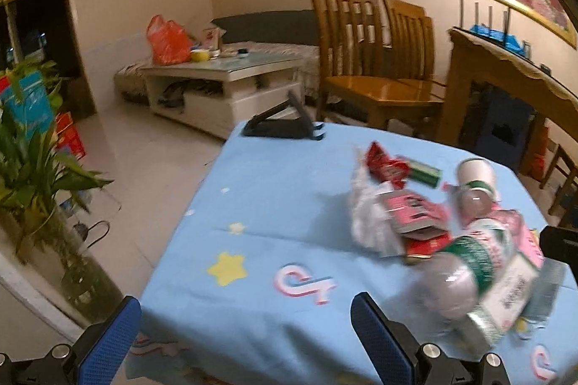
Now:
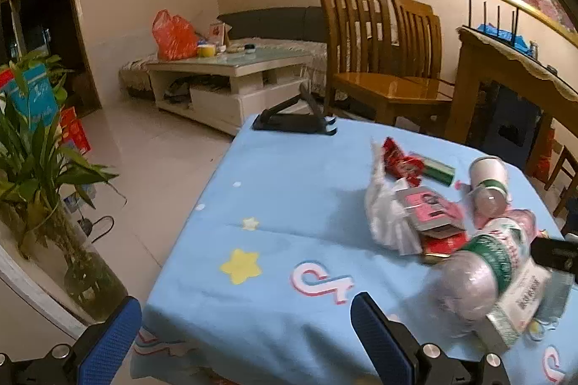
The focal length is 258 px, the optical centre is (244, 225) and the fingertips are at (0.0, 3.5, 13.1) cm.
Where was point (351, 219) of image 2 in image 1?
[334, 223]
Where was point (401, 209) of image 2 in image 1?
[383, 212]
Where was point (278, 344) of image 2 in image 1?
[261, 343]
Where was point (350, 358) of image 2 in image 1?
[331, 356]
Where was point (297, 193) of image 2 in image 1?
[282, 198]
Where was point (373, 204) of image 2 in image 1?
[354, 208]
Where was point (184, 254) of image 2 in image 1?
[174, 258]
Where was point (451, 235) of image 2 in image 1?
[435, 236]
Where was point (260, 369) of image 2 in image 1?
[246, 367]
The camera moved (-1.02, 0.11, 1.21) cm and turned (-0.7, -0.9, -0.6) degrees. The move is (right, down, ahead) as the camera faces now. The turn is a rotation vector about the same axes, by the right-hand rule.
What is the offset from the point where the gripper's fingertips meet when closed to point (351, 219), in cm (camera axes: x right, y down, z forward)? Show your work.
In image 1: (334, 223)
Lens distortion: too large to triangulate
Estimated depth: about 26.1 cm
Right of the camera: about 11.5 cm
Down from the camera: about -0.7 cm
From the fingertips = (right, down, depth) - fingertips = (11.5, -0.7, 26.1) - (0.0, 3.5, 13.1) = (11.5, -4.2, 13.0) cm
Between the fingers? no
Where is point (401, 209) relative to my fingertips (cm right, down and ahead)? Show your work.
In image 1: (383, 212)
Lens distortion: too large to triangulate
Estimated depth: about 21.9 cm
Right of the camera: about 15.5 cm
Down from the camera: about -1.6 cm
From the fingertips = (right, down, depth) - fingertips = (15.5, -1.6, 21.9) - (0.0, 3.5, 13.1) = (15.5, -5.1, 8.8) cm
Between the fingers? no
